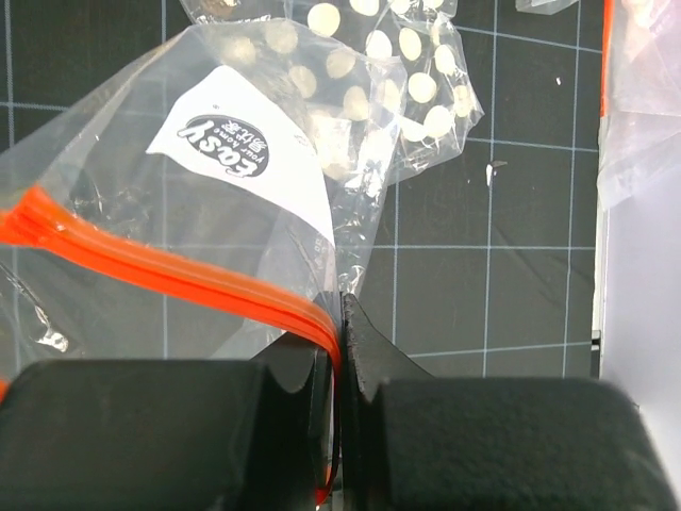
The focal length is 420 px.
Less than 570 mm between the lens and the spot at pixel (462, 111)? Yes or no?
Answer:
Yes.
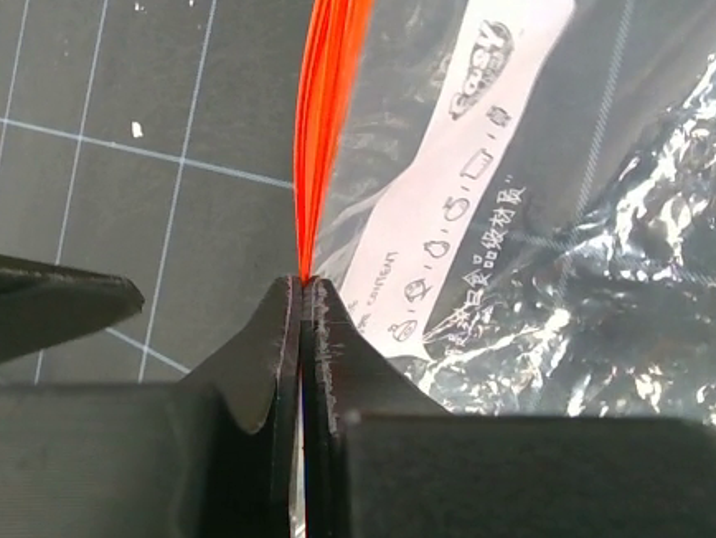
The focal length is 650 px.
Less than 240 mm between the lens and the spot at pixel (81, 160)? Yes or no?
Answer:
No.
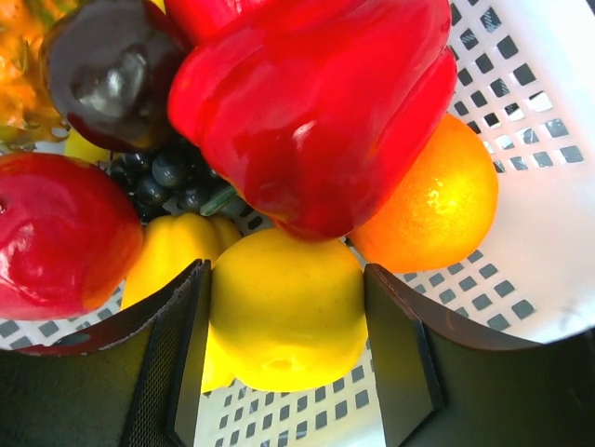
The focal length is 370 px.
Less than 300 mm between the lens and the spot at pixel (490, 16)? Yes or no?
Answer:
Yes.
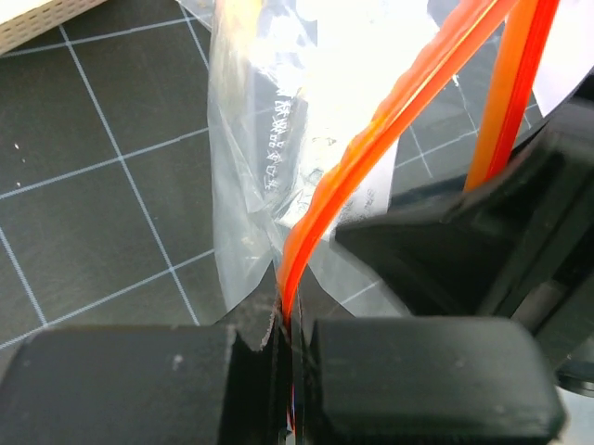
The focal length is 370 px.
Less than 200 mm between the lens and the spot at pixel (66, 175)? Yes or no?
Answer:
No.
